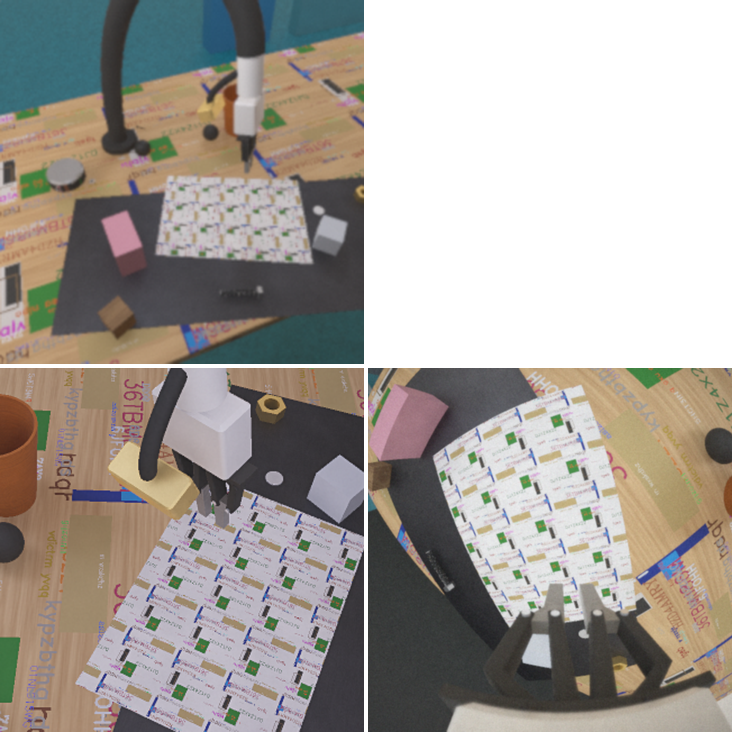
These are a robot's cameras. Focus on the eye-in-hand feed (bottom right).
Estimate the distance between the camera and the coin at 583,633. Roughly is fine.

About 11 inches

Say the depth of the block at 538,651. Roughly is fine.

About 10 inches

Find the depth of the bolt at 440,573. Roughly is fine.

About 10 inches

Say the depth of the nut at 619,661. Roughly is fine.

About 11 inches

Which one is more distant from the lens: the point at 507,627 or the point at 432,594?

The point at 432,594

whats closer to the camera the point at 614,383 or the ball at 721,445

The ball at 721,445

